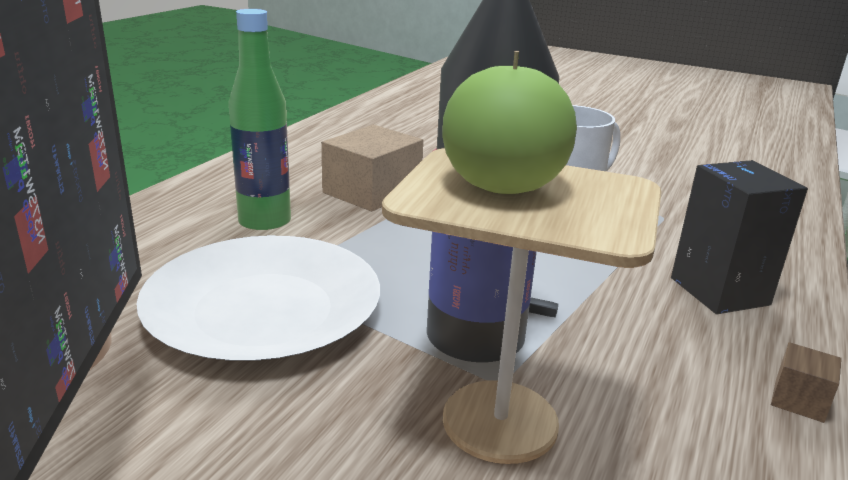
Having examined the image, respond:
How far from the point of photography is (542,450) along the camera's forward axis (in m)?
0.498

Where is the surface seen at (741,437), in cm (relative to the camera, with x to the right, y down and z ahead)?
(23.6, 14.7, 52.8)

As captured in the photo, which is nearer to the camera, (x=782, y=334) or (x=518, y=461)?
(x=518, y=461)

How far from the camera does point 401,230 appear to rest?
31.89 inches

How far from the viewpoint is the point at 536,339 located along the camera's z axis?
629 mm

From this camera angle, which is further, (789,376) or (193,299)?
(193,299)

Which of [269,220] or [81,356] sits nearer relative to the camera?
[81,356]

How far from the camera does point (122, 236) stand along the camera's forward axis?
1.483ft

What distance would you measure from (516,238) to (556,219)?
35mm

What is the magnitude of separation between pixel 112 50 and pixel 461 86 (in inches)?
194.73

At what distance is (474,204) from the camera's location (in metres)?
0.426

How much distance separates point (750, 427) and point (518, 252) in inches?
9.55

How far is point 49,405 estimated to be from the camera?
349 mm

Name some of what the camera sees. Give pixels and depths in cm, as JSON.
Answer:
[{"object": "cube", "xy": [807, 382], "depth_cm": 54.1}, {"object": "box", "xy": [368, 164], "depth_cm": 82.7}]

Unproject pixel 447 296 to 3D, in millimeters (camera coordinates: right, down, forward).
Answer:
(19, 46, 579)

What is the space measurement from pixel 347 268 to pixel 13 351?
0.395 metres

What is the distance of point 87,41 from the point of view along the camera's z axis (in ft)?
1.289

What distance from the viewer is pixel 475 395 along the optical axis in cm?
54.5
